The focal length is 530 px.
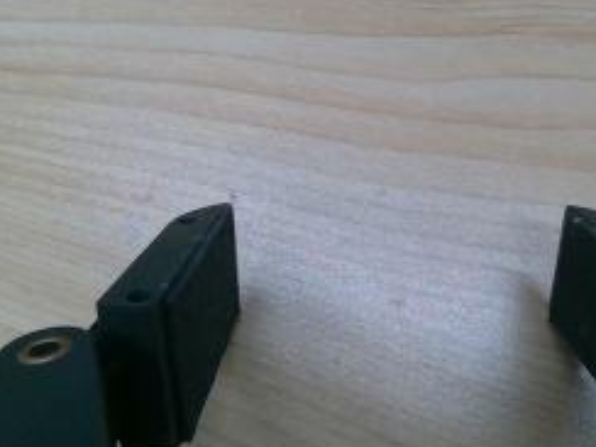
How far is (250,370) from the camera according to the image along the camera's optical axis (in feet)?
0.328

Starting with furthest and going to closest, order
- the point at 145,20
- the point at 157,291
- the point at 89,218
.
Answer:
the point at 145,20, the point at 89,218, the point at 157,291

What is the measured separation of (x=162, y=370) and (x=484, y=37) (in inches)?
4.64

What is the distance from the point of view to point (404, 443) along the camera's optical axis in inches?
3.57

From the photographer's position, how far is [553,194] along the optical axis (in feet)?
0.368

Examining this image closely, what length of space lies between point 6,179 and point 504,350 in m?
0.114

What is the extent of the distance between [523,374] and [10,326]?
0.099m

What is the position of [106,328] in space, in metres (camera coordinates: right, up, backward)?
(-0.022, -0.012, -0.065)

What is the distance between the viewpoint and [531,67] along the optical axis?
0.130 metres

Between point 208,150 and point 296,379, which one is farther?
point 208,150

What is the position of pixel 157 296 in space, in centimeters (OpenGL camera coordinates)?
(-1.6, -0.9, -6.5)

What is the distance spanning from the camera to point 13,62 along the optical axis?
146mm

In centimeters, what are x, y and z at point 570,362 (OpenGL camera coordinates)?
(5.1, -2.6, -9.4)

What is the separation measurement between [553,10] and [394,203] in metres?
0.078

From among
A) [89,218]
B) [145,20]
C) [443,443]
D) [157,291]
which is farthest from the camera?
[145,20]

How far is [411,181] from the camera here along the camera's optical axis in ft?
0.383

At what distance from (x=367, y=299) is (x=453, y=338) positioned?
0.018 meters

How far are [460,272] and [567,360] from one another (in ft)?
0.085

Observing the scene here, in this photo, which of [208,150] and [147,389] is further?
[208,150]

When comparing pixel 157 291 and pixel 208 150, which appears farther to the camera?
pixel 208 150

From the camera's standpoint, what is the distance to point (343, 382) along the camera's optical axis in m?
0.097

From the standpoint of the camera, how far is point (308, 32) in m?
0.143

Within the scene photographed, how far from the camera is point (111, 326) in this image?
0.213 feet
